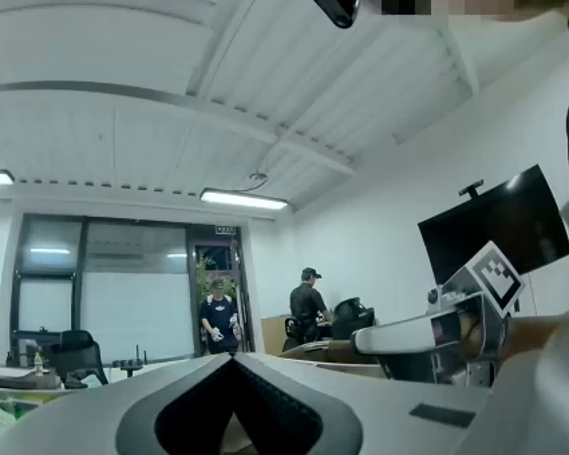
Camera-wise, the spot at <99, 119> or the spot at <56, 206>, which is closer?
A: the spot at <56, 206>
B: the spot at <99, 119>
-> B: the spot at <99, 119>
Quick one: the spot at <64, 192> or the spot at <214, 206>, which is farther out from the camera?
A: the spot at <64, 192>
B: the spot at <214, 206>
-> B: the spot at <214, 206>
Checking: how far is the spot at <142, 248> from my camera right now?
A: 0.56 m
B: 1.20 m
C: 2.59 m
-> C: 2.59 m
I'd like to know the distance between the spot at <190, 285> and the spot at <99, 119>.
A: 4.29 m
B: 1.48 m
C: 2.52 m
D: 7.30 m
-> C: 2.52 m
Which sits closer to the camera, the spot at <190, 285> or the spot at <248, 138>, in this frame?
A: the spot at <248, 138>
B: the spot at <190, 285>
-> A: the spot at <248, 138>
Calculate the distance from the spot at <142, 248> to the spot at <248, 138>.
A: 2.22 m
B: 4.37 m
C: 1.58 m
D: 3.11 m
-> A: 2.22 m
